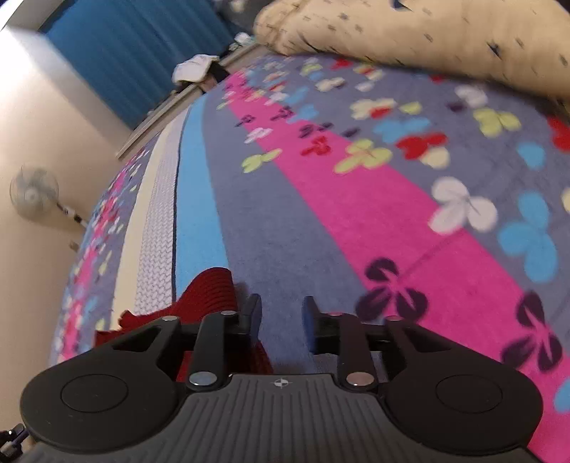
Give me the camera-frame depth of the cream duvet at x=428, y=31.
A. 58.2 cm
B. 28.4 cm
B
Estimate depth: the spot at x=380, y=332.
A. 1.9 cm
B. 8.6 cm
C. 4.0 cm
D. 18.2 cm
B
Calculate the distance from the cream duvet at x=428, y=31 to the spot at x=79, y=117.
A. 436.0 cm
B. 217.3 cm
B
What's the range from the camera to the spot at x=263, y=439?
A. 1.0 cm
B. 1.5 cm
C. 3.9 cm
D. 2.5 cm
C
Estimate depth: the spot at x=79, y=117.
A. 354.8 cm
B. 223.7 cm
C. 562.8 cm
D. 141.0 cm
D
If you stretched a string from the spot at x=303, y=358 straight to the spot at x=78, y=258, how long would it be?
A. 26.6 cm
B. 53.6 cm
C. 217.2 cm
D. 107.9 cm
D
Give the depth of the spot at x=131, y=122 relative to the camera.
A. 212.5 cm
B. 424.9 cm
A
